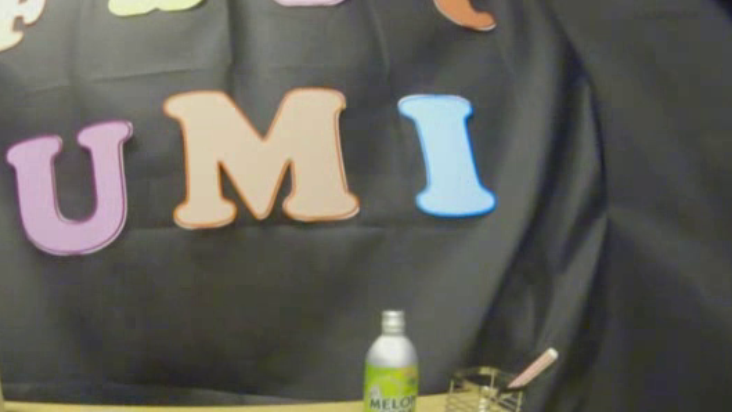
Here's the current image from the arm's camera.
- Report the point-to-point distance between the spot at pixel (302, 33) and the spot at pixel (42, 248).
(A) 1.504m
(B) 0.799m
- (B)
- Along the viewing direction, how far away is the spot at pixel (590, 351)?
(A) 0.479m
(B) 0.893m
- (B)
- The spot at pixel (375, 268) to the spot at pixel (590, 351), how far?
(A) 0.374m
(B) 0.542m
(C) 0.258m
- (B)
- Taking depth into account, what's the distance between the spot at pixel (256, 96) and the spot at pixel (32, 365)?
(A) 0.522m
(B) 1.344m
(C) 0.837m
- (C)
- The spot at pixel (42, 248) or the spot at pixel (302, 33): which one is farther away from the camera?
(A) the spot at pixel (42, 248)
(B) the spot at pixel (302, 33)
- (B)
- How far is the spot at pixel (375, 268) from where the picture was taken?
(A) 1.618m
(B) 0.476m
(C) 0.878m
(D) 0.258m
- (C)
